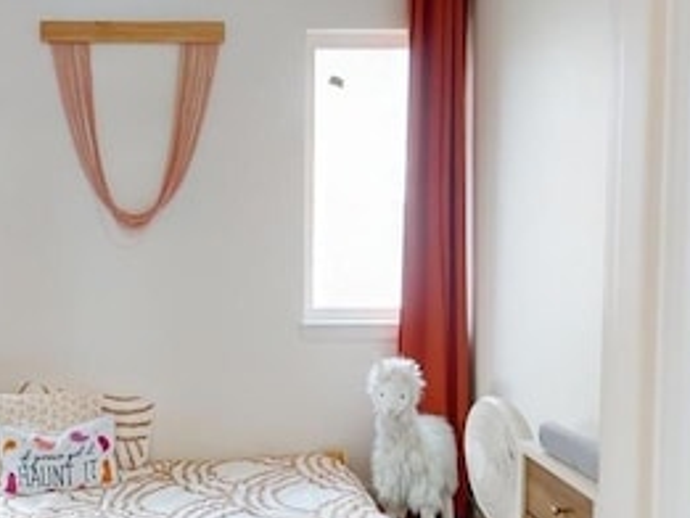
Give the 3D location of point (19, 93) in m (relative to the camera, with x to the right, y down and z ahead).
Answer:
(-1.51, -0.77, 3.35)

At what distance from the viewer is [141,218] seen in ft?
11.5

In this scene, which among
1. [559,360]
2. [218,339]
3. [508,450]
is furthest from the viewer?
[218,339]

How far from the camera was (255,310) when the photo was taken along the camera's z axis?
3.67m

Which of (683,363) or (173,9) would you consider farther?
(173,9)

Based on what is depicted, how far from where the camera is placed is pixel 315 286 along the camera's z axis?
12.5 feet

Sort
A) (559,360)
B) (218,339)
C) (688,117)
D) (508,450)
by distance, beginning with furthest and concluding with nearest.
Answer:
1. (218,339)
2. (559,360)
3. (508,450)
4. (688,117)

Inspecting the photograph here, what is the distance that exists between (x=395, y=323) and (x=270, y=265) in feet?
2.14

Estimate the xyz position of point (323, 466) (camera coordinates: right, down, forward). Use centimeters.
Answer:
(-11, 93, 351)

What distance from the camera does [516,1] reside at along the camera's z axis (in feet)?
11.1

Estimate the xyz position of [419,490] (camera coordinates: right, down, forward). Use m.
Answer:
(0.29, 0.97, 3.38)

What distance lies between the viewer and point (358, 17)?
3.71 m

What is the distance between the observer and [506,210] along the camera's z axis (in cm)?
349

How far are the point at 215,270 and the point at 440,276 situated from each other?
1032mm

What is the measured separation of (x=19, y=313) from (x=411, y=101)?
2071 mm

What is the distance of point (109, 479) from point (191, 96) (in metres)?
1.77

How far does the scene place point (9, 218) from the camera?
3.38 meters

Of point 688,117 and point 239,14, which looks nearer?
point 688,117

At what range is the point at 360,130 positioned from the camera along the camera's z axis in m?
3.82

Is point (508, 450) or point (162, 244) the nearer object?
point (508, 450)

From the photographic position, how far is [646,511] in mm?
569

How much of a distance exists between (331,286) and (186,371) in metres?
0.82

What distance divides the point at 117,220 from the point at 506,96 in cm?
180
